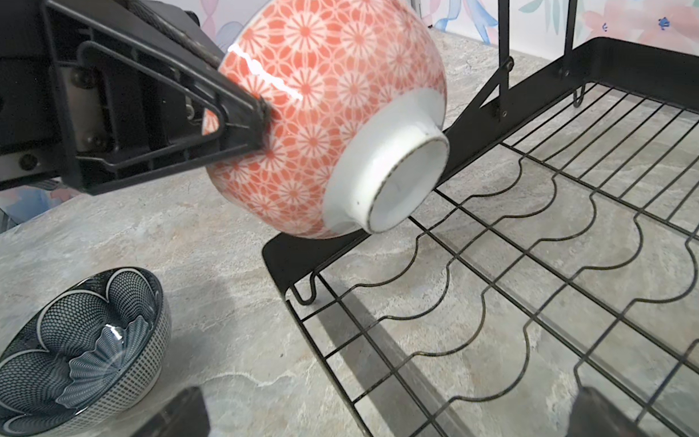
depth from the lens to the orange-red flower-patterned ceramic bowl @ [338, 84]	12.8 centimetres
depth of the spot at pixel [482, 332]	27.0 centimetres
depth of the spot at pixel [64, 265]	46.2 centimetres
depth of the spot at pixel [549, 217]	31.3 centimetres
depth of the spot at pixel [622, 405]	21.7 centimetres
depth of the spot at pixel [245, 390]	30.1 centimetres
